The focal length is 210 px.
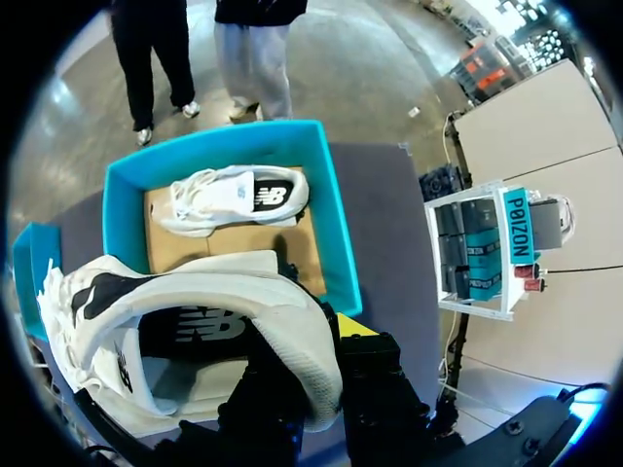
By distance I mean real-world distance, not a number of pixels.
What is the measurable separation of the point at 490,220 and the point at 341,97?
1473 millimetres

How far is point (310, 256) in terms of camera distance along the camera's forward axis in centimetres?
40.1

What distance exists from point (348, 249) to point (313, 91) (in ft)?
5.19

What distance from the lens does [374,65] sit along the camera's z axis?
1.57 metres

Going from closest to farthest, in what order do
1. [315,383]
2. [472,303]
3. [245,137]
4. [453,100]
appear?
[315,383] < [245,137] < [472,303] < [453,100]

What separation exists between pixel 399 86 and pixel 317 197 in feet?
7.16

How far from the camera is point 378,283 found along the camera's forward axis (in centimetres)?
44.7

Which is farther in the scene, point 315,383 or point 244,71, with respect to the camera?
point 244,71

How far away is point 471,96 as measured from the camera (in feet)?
7.26

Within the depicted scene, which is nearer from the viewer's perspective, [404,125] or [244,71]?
[244,71]

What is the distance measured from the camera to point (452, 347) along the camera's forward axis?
5.033 feet

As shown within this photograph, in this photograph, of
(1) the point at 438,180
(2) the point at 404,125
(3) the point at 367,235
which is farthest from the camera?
(2) the point at 404,125

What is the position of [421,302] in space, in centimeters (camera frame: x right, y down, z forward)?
(25.7, 16.7, 48.4)

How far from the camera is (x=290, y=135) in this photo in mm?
297

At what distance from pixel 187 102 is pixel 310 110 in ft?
3.00

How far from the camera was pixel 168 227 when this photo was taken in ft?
0.91

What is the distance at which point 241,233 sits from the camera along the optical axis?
363mm

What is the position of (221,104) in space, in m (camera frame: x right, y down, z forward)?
(-0.741, -0.962, 1.093)

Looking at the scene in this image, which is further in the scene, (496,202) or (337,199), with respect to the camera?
(496,202)

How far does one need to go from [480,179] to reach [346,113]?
1.43 metres

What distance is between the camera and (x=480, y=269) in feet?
3.38

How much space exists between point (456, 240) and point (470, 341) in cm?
106.9

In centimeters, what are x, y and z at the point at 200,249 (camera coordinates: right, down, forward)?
(-23.6, 2.0, 33.5)
